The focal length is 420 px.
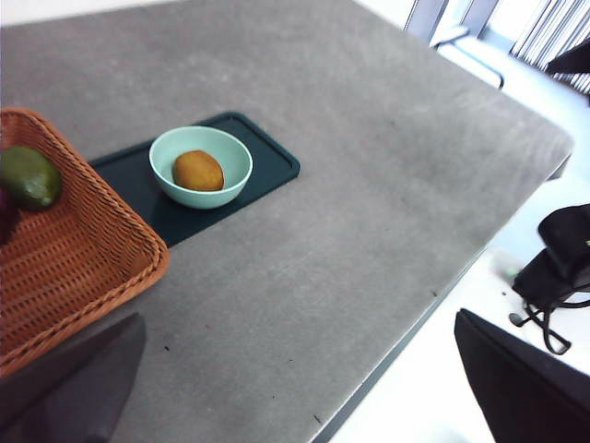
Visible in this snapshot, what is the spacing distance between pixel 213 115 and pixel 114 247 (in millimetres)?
299

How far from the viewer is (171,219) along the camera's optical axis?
505 mm

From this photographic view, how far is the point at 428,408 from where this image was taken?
426 millimetres

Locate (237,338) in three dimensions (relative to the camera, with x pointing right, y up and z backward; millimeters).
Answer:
(-66, -119, -428)

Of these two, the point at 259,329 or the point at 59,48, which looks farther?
the point at 59,48

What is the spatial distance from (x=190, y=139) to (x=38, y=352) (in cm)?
30.7

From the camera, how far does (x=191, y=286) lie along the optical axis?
1.490 feet

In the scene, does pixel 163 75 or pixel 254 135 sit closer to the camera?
pixel 254 135

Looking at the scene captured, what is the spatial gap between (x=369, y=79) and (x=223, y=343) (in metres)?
0.625

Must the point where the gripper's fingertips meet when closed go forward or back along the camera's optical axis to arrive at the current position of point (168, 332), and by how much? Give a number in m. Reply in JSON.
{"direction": "forward", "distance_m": 0.292}

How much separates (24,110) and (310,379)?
0.437 meters

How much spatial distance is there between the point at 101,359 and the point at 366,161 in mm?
603

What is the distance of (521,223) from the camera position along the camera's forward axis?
2.135ft

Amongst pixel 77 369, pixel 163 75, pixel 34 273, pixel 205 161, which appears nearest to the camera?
pixel 77 369

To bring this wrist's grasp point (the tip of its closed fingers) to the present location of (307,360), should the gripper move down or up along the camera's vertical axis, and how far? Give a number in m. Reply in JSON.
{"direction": "down", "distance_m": 0.112}

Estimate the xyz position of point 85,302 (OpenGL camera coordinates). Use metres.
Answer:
(-0.210, -0.078, -0.408)

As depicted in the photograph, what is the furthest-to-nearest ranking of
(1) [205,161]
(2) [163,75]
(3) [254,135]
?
1. (2) [163,75]
2. (3) [254,135]
3. (1) [205,161]

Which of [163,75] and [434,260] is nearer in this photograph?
[434,260]

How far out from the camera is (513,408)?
3.67 inches

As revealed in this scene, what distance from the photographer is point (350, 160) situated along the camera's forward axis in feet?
2.168

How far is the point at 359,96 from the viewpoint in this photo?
79.1cm

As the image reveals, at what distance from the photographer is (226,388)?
1.293 feet

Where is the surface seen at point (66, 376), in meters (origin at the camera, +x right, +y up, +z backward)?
(-0.049, -0.032, -0.088)

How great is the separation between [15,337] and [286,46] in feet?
2.297

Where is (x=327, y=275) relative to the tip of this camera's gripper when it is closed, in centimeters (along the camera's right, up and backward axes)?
(3.0, -3.5, -38.1)

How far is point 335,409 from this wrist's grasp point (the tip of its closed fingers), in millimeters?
321

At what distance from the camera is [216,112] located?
26.10 inches
